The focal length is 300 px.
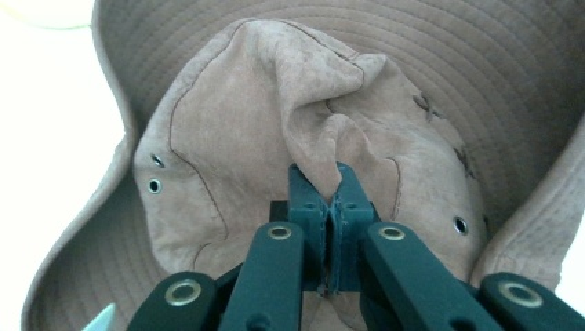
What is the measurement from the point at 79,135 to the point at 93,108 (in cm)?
2.5

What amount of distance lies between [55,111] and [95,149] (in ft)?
0.158

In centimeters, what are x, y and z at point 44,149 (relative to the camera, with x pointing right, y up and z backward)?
(-20.0, 1.3, -24.1)

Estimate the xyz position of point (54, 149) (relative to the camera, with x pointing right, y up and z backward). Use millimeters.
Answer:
(-192, 13, -241)

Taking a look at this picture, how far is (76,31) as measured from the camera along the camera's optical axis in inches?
9.87

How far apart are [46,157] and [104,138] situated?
0.161ft

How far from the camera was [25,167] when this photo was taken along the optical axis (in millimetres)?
240

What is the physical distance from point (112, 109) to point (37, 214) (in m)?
0.101

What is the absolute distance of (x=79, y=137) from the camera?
241 mm

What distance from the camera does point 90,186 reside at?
237 mm

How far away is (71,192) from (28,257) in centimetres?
5.8

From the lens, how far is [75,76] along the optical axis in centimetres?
24.7

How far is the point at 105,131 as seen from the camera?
24.1 cm

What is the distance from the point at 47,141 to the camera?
242 millimetres

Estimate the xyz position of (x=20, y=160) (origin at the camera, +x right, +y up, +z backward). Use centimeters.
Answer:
(-21.9, 0.4, -24.0)

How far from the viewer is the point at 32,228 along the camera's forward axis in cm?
23.4

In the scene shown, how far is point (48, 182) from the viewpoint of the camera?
0.238 m
